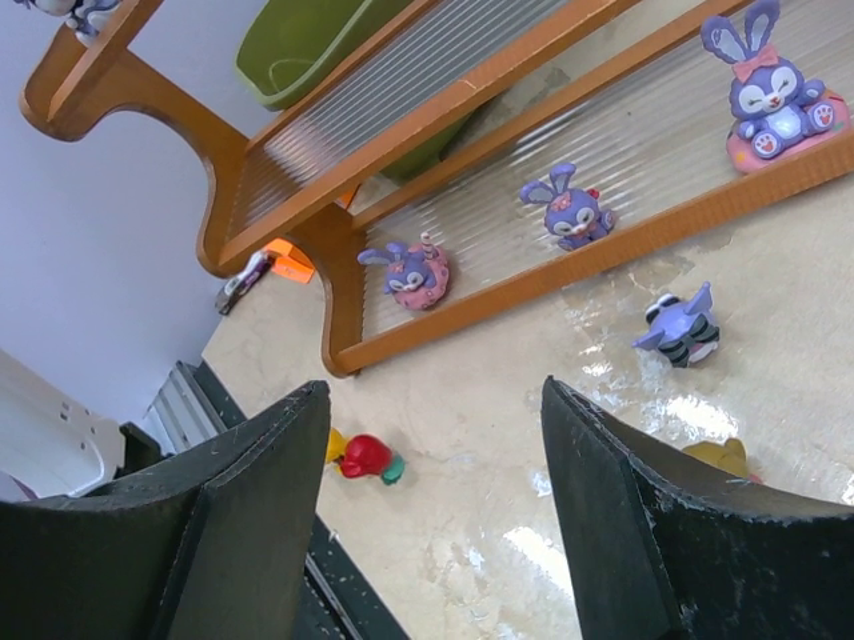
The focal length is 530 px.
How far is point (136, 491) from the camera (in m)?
0.070
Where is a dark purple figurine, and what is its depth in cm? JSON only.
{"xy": [781, 110], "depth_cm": 30.2}
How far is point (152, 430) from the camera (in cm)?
72.2
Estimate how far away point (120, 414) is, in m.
0.733
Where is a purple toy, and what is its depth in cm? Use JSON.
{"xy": [577, 219], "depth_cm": 35.3}
